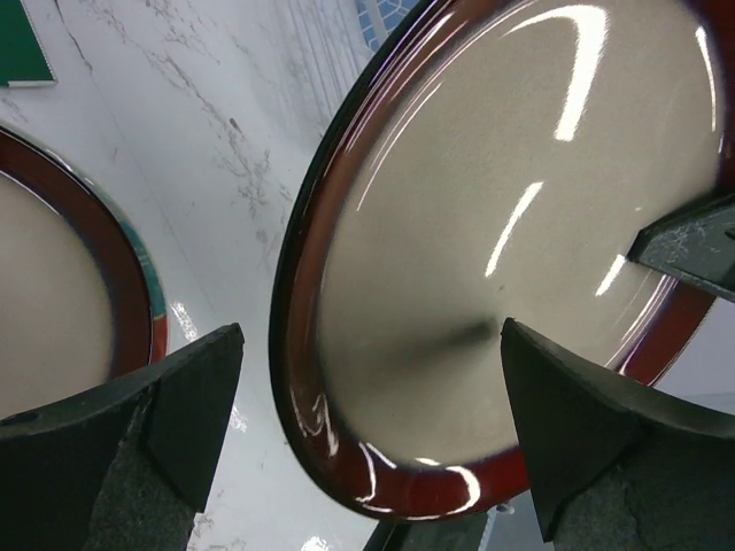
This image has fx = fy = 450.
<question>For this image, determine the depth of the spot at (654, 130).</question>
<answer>approx. 15.0cm</answer>
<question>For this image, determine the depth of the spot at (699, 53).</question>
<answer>approx. 14.1cm</answer>
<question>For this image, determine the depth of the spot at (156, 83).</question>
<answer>approx. 35.0cm</answer>
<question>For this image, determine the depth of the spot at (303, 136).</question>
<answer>approx. 48.5cm</answer>
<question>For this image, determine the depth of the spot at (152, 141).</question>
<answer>approx. 33.2cm</answer>
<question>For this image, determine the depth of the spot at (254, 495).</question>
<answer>approx. 31.9cm</answer>
